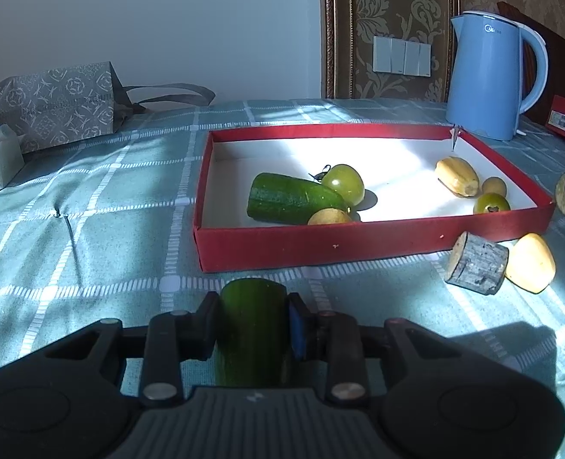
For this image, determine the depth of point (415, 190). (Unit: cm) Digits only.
28.8
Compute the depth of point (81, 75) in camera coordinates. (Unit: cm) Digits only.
37.1
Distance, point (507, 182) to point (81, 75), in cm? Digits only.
58.1
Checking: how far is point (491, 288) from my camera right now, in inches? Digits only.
6.8
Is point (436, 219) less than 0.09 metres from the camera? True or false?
False.
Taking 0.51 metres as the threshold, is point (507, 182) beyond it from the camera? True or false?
False.
